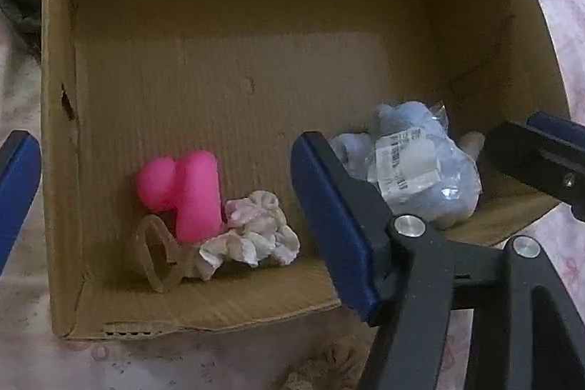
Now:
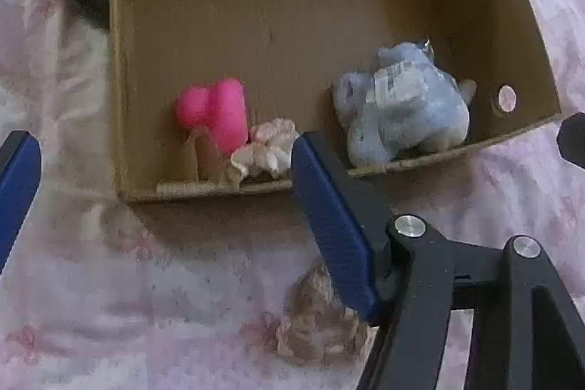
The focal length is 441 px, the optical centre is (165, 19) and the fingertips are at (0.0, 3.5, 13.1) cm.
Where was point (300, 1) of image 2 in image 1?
[284, 43]
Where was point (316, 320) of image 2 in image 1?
out of view
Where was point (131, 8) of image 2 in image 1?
[84, 54]
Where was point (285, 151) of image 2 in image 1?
[266, 236]
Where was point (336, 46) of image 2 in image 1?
[327, 97]
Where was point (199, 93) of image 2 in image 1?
[164, 167]
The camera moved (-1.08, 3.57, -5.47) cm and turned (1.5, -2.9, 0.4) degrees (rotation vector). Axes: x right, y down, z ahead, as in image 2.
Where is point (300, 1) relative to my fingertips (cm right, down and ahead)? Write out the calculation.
In image 1: (284, 43)
Lens distortion: small
With the camera's turn undone = (284, 43) rotated by (-1.5, 2.9, -0.4) degrees = (309, 54)
Disparity in y = 54 − 1 = 53 px
Pixels from centre = 54 − 19 = 35 px
Depth = (focal length × move down − pixels from centre × move ahead) ÷ disparity = (441 × 3.57 − 35 × (-5.47)) ÷ 53 = (1574.37 − (-191.45)) ÷ 53 = 1765.82 ÷ 53 = 33.3 cm
Right of the camera ≈ 10.5 cm
Down from the camera ≈ -1.4 cm
Offset = (right, down, depth) − fingertips = (10.5, -1.4, 33.3) − (0.0, 3.5, 13.1) = (10.5, -4.9, 20.2) cm
Is that point where the fingertips would close? no
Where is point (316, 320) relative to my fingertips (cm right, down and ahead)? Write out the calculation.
In image 1: out of view, so can't triangulate
Depth by eye ≈ 18.4 cm
Right of the camera ≈ 8.0 cm
Down from the camera ≈ 15.9 cm
Offset = (right, down, depth) − fingertips = (8.0, 15.9, 18.4) − (0.0, 3.5, 13.1) = (8.0, 12.4, 5.3) cm
Is that point where the fingertips would close? no
